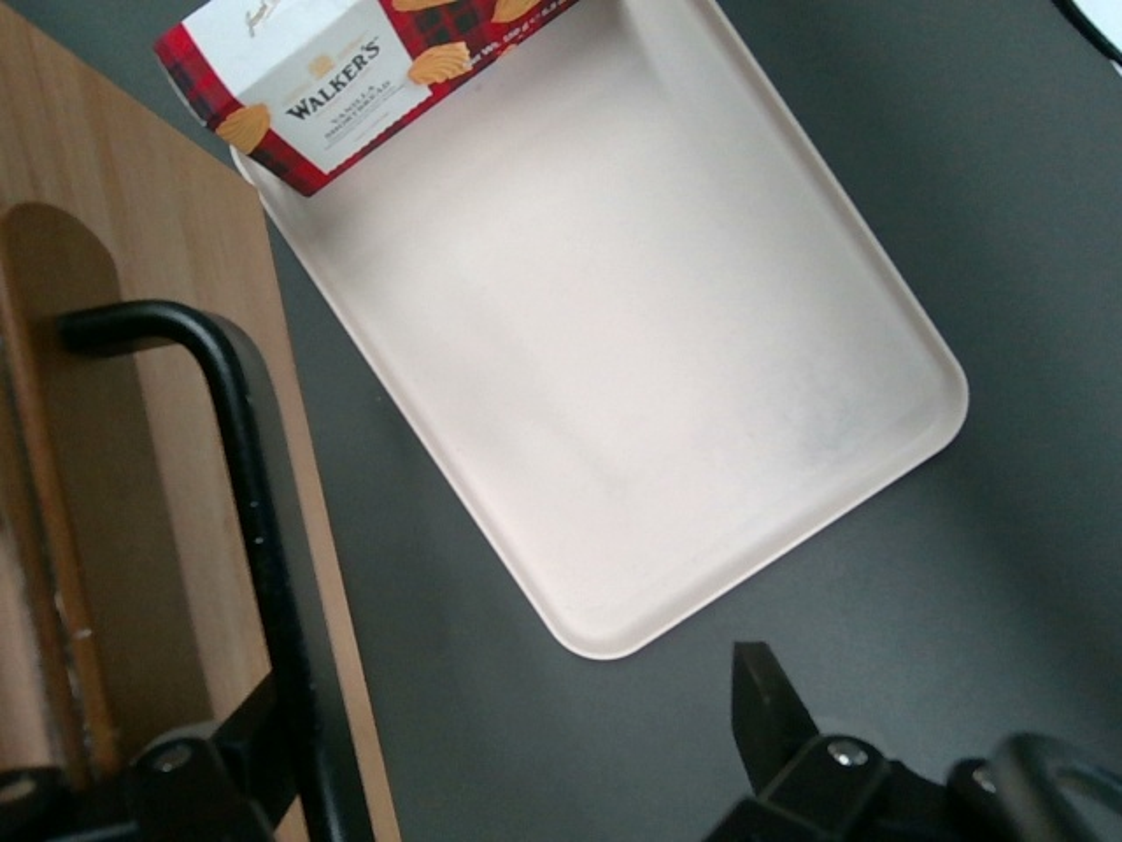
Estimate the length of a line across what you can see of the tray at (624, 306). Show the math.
Actual size ~ 31.6 cm
Edges: (475, 81), (787, 549)
Size in pixels = sqrt((787 - 475)**2 + (549 - 81)**2) = 562 px
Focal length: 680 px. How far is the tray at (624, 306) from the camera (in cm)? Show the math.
Depth = focal length * actual size / size in pixels = 680 * 31.6 / 562 = 38.2 cm
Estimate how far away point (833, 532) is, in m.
0.38
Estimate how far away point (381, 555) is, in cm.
39.1
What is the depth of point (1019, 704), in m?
0.38
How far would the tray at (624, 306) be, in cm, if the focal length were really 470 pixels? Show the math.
Depth = focal length * actual size / size in pixels = 470 * 31.6 / 562 = 26.4 cm
